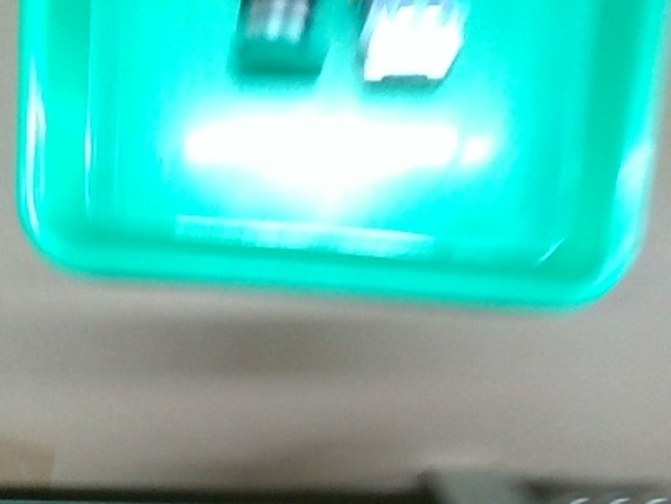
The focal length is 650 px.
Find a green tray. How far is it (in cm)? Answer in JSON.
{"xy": [491, 186], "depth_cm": 28.3}
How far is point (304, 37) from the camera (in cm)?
25.3
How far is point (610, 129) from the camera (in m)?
0.266
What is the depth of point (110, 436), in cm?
30.2
